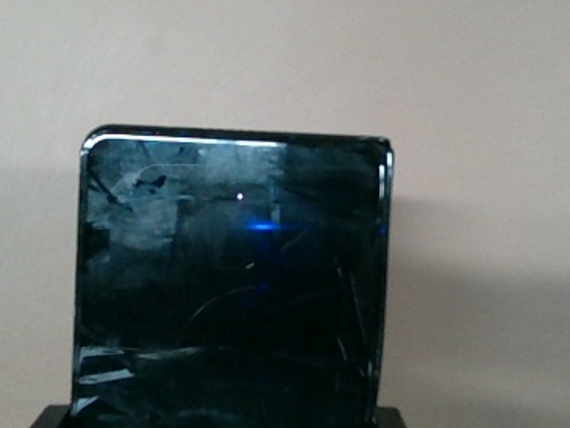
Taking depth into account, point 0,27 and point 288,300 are 165 mm apart.
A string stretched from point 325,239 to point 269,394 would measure 38 mm.
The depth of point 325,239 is 138 mm.
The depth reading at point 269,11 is 221 mm.
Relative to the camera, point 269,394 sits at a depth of 139 mm.
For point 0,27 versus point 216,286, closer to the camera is point 216,286.
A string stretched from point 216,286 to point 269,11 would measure 123 mm.
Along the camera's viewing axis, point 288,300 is 138 mm out.
